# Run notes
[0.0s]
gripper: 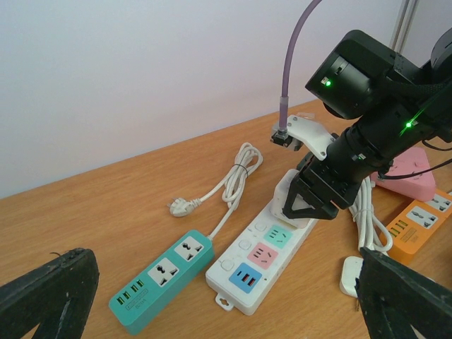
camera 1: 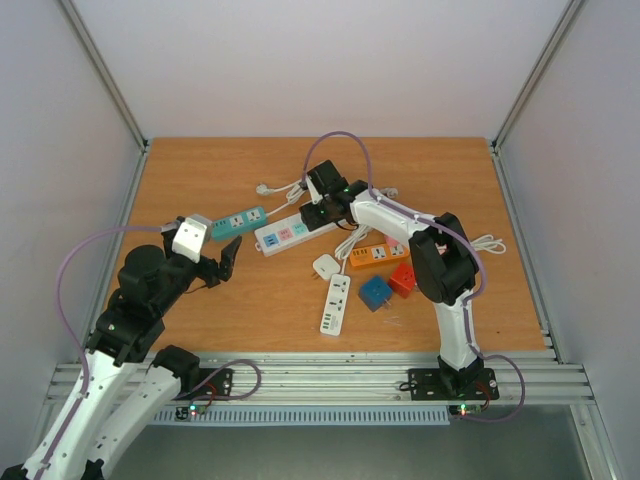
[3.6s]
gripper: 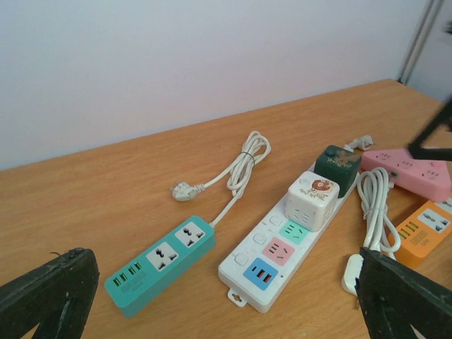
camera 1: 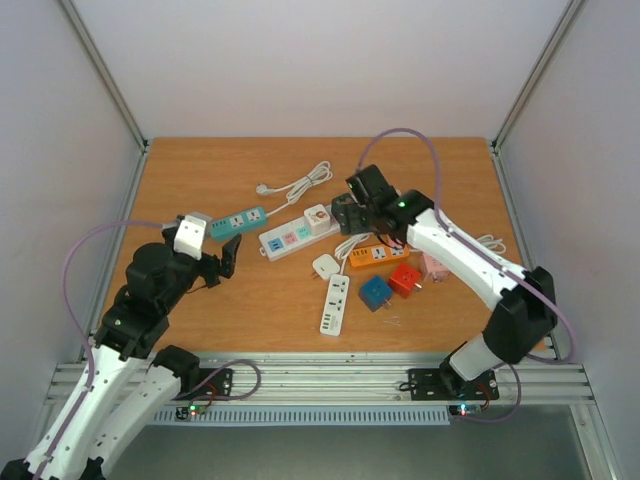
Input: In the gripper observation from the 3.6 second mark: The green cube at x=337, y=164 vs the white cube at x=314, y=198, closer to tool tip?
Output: white cube
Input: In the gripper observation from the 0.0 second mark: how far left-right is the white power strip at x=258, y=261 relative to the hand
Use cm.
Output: 4.4 right
